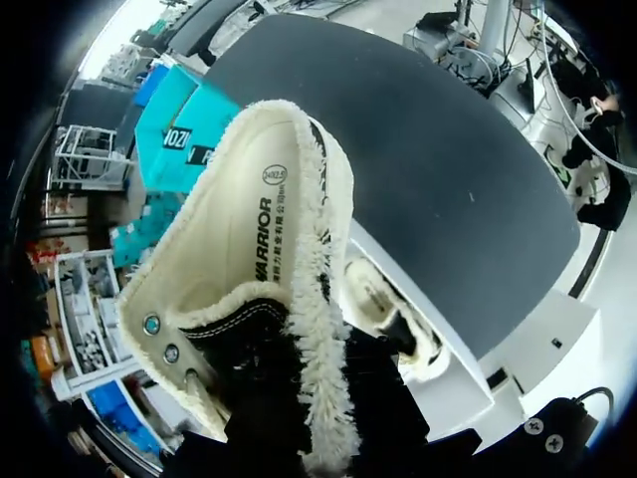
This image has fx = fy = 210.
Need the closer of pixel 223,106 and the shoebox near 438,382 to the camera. The shoebox near 438,382
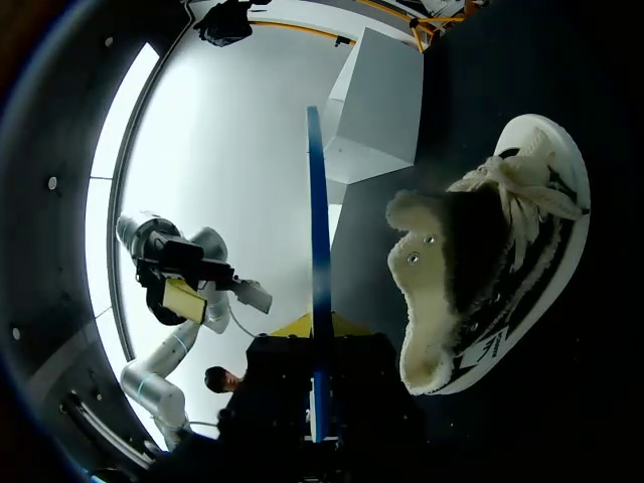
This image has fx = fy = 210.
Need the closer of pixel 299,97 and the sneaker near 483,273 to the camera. The sneaker near 483,273
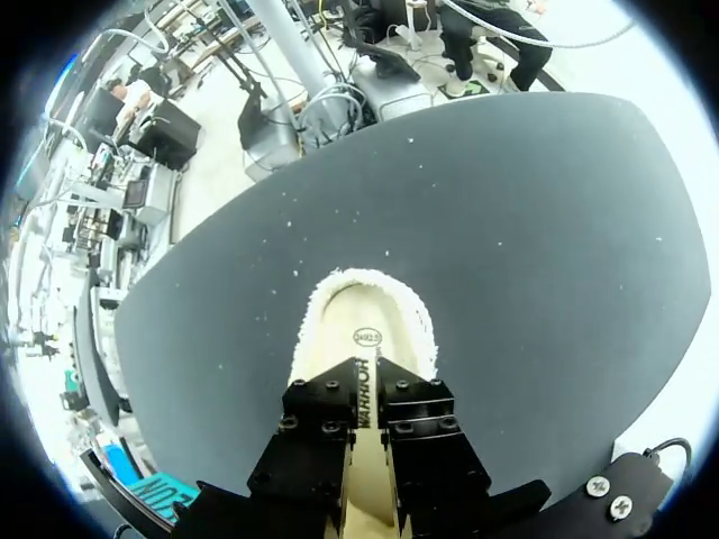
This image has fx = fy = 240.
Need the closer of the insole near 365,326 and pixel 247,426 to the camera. The insole near 365,326
